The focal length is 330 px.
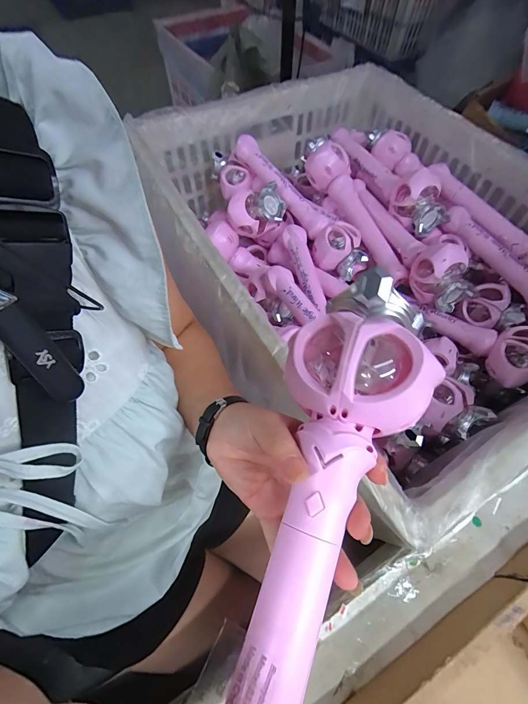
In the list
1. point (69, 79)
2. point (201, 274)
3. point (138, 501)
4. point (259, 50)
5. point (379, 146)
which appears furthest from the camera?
point (259, 50)

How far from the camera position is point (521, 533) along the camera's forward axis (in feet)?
1.080

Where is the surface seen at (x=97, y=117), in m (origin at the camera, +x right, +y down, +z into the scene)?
(-0.085, -0.120, 0.173)

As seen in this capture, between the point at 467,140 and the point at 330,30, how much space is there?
4.000ft

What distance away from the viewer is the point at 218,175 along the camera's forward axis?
732 mm

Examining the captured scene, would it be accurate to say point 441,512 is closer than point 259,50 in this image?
Yes

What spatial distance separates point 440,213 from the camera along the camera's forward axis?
629mm

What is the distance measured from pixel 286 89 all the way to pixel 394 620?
911mm

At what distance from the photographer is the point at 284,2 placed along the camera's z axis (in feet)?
2.870

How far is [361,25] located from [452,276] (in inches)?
52.47

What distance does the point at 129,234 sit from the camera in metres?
0.182

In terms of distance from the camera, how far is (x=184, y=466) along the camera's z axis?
34.8cm

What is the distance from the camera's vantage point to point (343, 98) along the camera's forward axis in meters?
0.782

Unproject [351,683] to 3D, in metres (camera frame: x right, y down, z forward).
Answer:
(0.074, 0.280, 0.271)

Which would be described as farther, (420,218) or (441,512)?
(420,218)

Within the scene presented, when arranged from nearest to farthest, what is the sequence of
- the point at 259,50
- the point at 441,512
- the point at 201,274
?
the point at 441,512, the point at 201,274, the point at 259,50

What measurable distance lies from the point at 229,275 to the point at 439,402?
350 millimetres

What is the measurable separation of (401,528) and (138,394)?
267 mm

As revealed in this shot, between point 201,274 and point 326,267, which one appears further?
point 326,267

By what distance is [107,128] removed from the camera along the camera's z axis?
6.86 inches

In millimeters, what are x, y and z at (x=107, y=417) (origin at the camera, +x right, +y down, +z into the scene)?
(-112, 48, 238)

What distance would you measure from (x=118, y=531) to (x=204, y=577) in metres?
0.208

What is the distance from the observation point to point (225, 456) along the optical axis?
0.824 feet
